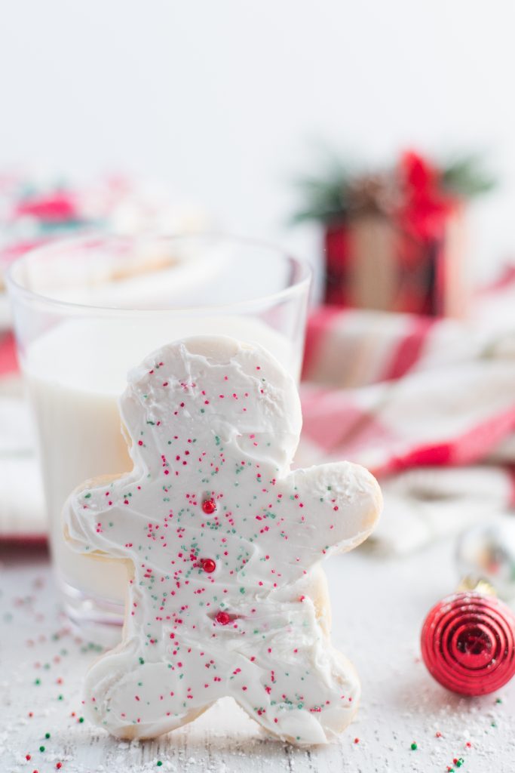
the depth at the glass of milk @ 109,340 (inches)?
Approx. 16.5 inches.
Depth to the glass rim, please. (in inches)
Approx. 15.4 inches.
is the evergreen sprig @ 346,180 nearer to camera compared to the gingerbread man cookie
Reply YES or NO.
NO.
